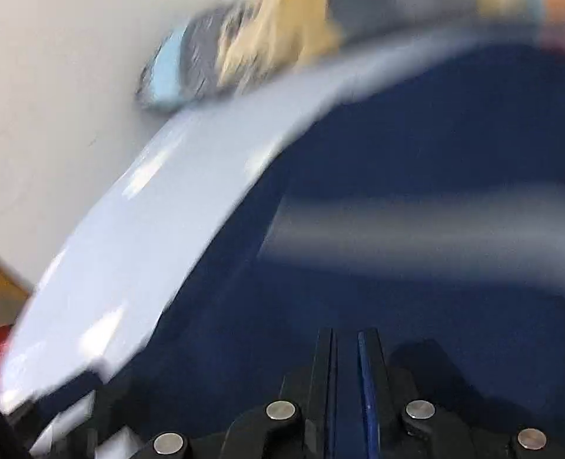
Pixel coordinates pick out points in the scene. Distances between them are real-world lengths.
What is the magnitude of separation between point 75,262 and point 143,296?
0.361 metres

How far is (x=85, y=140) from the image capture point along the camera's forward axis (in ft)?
2.596

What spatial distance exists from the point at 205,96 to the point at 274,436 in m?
0.765

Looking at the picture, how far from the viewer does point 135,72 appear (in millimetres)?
875

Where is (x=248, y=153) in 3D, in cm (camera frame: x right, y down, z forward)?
(-4.7, -10.0, 46.9)

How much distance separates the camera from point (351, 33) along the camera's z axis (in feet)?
1.585

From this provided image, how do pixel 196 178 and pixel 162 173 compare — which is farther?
pixel 162 173

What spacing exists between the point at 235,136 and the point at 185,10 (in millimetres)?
745

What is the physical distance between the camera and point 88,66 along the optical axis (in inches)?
30.56

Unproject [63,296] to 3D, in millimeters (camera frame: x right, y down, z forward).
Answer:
(-403, 114, 561)

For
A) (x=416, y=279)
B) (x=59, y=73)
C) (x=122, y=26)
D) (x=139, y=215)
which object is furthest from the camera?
(x=122, y=26)

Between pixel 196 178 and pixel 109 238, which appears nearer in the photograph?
pixel 196 178

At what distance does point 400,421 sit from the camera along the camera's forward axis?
66 mm

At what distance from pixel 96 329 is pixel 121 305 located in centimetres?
5.4

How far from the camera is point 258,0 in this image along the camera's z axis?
0.602m

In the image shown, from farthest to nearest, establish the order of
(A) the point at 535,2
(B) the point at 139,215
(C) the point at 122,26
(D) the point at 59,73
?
(C) the point at 122,26 > (D) the point at 59,73 > (B) the point at 139,215 > (A) the point at 535,2

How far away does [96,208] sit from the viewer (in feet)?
2.587

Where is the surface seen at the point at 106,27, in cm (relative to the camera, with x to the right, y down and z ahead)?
(-50.2, -54.4, 79.4)

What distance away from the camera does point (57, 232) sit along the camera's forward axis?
0.748 meters

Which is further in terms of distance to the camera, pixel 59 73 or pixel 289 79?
pixel 59 73

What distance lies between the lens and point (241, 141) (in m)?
0.512

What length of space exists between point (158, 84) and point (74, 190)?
32.3 cm

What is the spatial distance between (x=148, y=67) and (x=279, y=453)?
0.975 m
